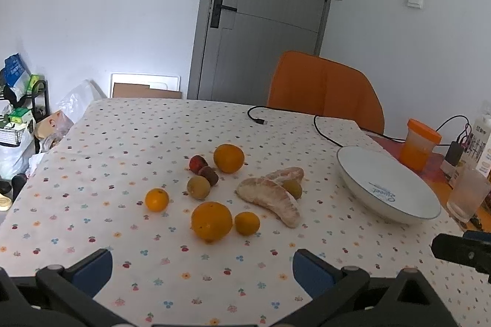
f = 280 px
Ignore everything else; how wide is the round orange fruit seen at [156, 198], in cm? about 2.5 centimeters
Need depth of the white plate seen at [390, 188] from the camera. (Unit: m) about 0.408 meters
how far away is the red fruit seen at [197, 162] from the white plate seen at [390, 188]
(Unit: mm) about 342 millimeters
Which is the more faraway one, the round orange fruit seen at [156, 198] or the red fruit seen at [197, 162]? the red fruit
